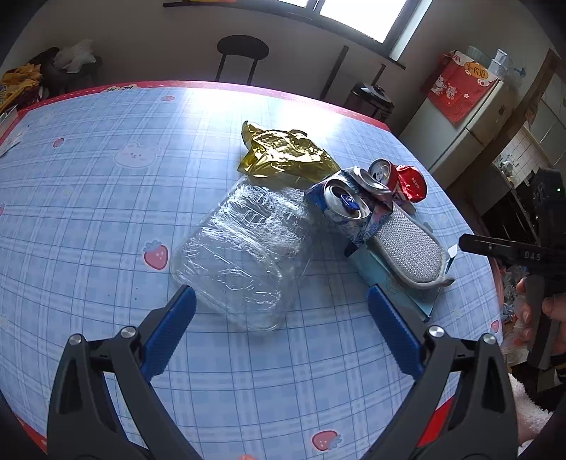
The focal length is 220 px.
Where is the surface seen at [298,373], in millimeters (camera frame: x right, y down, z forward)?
(13, 125, 156)

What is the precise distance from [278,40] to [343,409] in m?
1.39

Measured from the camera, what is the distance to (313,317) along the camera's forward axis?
0.619ft

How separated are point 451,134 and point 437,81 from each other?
1.465 ft

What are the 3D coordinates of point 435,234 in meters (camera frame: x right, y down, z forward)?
(0.273, 0.012, 0.323)

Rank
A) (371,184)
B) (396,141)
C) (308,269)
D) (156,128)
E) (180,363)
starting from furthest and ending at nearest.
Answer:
(396,141) > (156,128) > (371,184) > (308,269) > (180,363)

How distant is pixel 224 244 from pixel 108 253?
0.391 ft

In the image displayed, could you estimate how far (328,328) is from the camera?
0.19 metres

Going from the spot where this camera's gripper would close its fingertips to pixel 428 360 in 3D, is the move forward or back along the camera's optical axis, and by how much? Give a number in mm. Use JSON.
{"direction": "back", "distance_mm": 79}

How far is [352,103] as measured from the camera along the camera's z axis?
1.06 m

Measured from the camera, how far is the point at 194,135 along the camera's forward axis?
27.4cm

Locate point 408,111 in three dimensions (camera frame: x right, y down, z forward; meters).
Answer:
(1.075, -0.991, 1.459)

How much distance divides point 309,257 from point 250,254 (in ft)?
0.23

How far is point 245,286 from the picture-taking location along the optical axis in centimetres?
16.8

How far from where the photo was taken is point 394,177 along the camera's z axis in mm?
278

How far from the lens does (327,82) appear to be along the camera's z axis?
1175 mm

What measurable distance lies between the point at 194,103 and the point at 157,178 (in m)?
0.20

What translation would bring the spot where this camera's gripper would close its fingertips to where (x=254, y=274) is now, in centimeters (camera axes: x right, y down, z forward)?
(-2.3, 0.3, 4.2)

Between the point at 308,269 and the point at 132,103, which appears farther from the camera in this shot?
the point at 132,103

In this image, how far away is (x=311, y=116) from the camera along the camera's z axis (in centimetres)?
40.4

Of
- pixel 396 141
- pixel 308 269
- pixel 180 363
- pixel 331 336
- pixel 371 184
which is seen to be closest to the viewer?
pixel 180 363

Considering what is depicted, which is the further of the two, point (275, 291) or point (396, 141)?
point (396, 141)

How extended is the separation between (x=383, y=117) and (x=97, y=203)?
1.31 m

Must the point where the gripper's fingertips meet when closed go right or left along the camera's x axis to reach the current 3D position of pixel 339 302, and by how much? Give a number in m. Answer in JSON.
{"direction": "right", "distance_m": 0.057}

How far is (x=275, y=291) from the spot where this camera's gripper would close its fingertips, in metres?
0.04

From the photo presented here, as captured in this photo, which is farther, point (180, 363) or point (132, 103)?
point (132, 103)

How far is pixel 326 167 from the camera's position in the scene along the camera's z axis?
26.3cm
